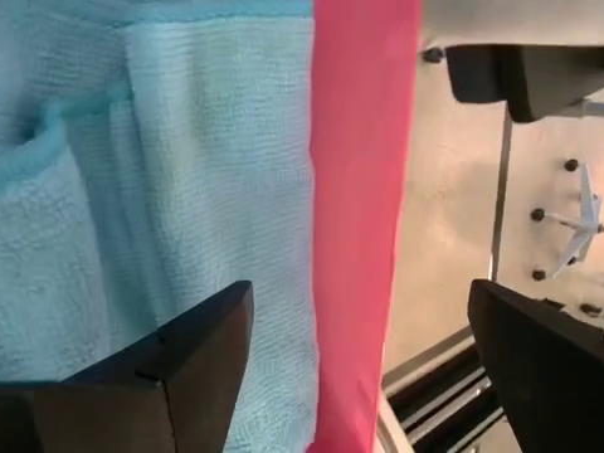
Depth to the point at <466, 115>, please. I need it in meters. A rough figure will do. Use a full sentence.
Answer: Measured from the camera, the point at <466, 115> is 1.63 m away.
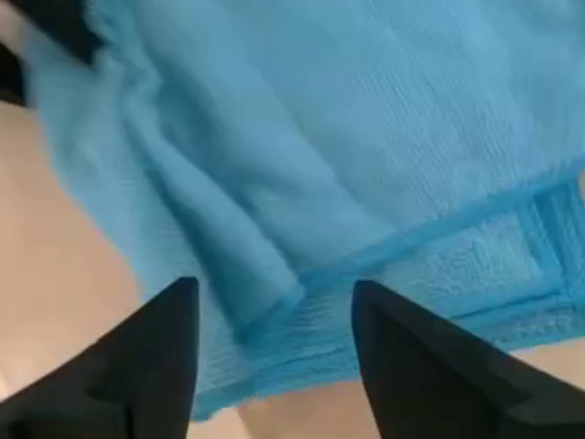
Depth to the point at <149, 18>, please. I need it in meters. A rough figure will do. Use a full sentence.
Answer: Measured from the camera, the point at <149, 18> is 0.17 m away.
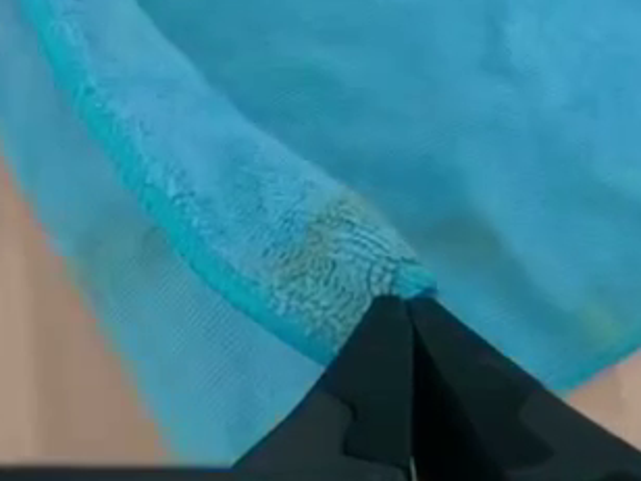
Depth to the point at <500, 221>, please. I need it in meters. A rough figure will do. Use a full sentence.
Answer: Measured from the camera, the point at <500, 221> is 0.23 m away.
